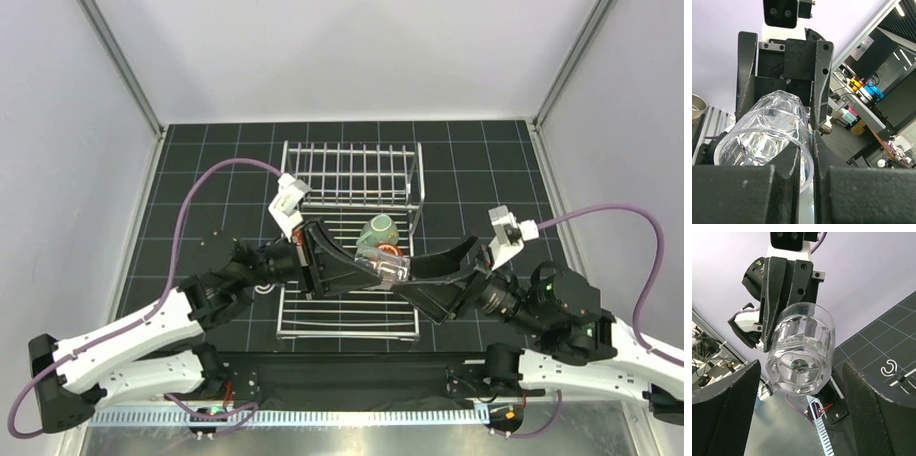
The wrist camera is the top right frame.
In this picture, how far from the camera is point (913, 53) (m)?
Answer:
4.43 m
Estimate the distance from the camera to point (741, 63). (Unit: m)
Answer:
0.20 m
Measure how far point (783, 75) and point (741, 63) are from each other. (Unit: m)
Answer:
0.06 m
2 m — is point (904, 86) closer than that to the camera?
Answer:
no
